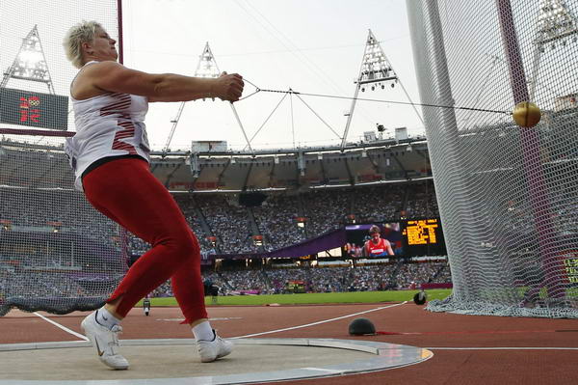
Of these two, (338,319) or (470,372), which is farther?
(338,319)

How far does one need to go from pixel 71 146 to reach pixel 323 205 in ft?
143

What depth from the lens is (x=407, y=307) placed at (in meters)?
12.5

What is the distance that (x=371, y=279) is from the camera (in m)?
40.2

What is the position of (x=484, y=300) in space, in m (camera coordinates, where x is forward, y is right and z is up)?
(8.95, 3.49, -1.93)

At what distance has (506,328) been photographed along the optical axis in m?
5.30

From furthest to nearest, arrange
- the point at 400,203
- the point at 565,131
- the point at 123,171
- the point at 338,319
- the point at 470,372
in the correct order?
the point at 400,203 > the point at 338,319 > the point at 565,131 > the point at 123,171 > the point at 470,372

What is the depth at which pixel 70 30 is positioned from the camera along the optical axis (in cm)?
297

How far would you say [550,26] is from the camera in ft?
21.6

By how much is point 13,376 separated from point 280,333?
385 centimetres

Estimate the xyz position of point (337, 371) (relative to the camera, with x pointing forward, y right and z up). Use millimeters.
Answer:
(2180, 212, -781)

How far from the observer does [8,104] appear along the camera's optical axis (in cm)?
879

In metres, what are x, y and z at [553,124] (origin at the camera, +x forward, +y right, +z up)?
(6.98, 3.69, 0.94)

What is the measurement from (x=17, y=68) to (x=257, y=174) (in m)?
34.1

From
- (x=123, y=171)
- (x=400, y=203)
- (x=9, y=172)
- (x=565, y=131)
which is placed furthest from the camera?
(x=400, y=203)

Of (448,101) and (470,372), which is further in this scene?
(448,101)

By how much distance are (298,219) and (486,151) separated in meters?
37.8

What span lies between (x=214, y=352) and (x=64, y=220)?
26.9 feet

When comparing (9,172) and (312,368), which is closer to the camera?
(312,368)

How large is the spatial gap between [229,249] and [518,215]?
37504 mm

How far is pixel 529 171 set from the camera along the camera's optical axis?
23.6ft

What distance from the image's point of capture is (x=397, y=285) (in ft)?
127

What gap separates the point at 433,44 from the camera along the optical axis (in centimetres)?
941
